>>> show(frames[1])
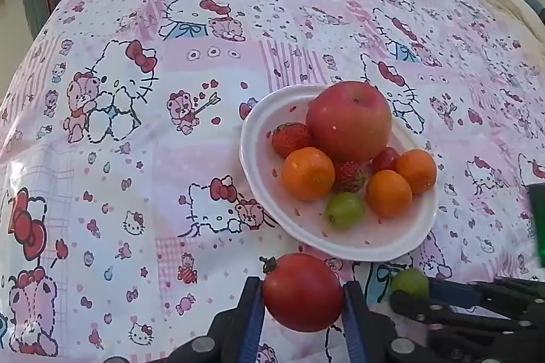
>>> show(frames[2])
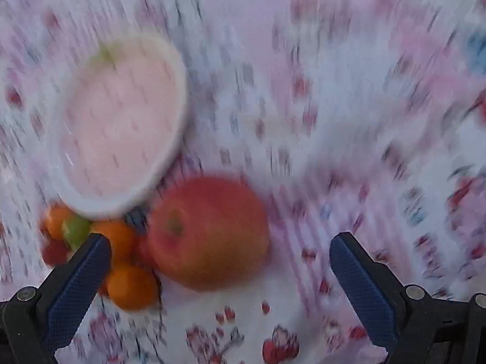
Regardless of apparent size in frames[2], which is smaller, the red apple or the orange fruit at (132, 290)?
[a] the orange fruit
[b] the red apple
a
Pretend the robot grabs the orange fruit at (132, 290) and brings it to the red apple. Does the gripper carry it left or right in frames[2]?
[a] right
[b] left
a
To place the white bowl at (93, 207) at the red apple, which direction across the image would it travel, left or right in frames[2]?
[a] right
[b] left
a
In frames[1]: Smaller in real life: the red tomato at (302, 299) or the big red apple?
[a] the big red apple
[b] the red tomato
b
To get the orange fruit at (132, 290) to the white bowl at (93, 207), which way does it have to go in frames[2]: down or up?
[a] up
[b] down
a
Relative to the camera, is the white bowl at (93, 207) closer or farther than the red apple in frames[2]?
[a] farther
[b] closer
a
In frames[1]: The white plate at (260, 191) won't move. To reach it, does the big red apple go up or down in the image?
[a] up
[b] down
b
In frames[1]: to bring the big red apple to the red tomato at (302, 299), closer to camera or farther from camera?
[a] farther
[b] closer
b
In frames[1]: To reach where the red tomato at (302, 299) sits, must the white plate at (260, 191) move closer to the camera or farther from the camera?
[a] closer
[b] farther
a
